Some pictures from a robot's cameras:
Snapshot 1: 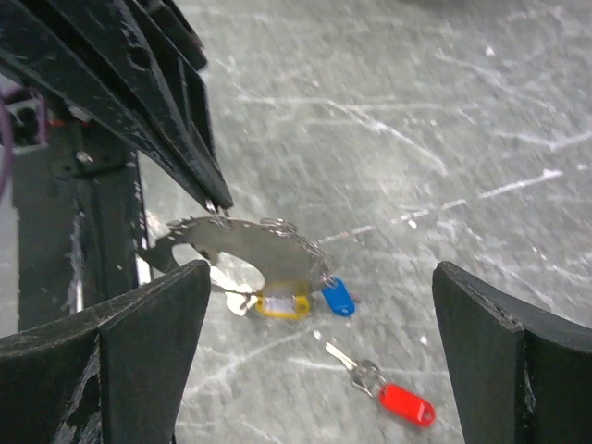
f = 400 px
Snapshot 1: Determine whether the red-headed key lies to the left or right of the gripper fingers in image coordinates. right
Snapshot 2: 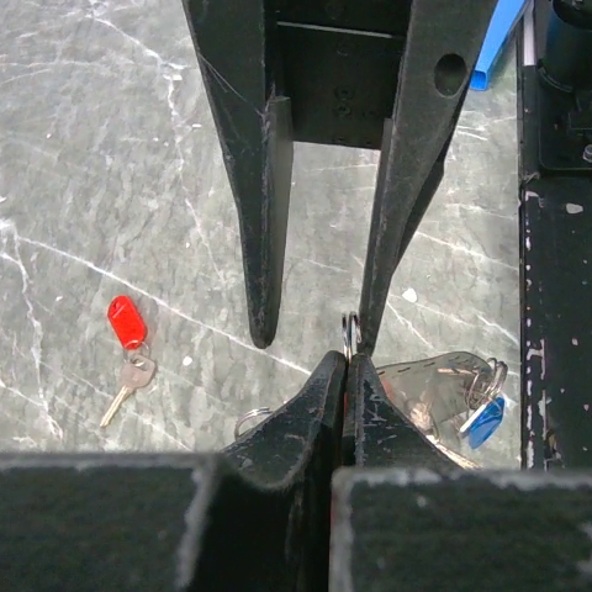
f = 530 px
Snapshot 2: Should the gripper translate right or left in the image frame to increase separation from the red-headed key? right
